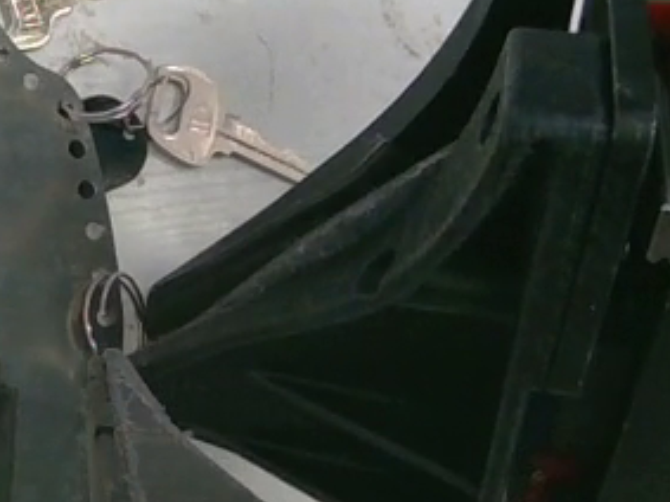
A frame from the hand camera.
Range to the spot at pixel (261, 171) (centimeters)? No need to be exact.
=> 27 cm.
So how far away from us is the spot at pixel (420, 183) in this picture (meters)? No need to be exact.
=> 0.17 m.
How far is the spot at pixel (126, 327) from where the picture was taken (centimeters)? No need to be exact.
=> 23 cm.
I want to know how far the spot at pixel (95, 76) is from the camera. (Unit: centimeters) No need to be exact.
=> 24 cm.
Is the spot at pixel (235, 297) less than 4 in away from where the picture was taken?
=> No.
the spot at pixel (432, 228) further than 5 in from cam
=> Yes.
